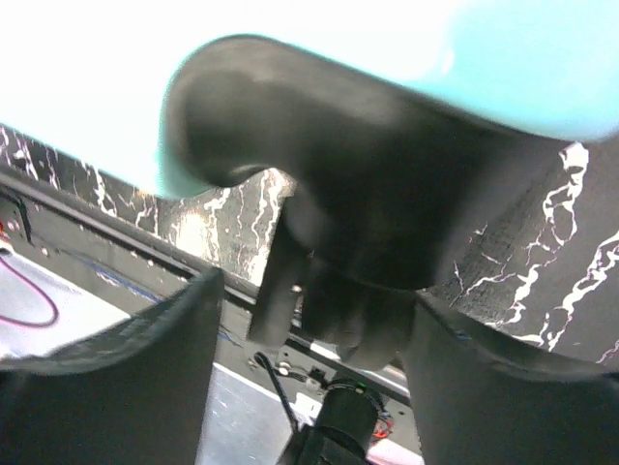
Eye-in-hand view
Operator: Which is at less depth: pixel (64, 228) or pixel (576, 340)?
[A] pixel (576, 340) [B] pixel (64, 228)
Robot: [A] pixel (576, 340)
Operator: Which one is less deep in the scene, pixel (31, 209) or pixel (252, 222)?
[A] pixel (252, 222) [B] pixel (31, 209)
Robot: [A] pixel (252, 222)
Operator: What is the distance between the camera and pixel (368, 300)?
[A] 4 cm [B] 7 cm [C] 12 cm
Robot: [C] 12 cm
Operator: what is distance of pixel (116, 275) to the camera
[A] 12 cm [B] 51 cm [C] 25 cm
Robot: [B] 51 cm
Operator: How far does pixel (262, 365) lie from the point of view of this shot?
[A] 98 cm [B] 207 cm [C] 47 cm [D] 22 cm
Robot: [C] 47 cm
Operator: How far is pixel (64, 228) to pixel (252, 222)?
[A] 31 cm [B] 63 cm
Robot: [A] 31 cm
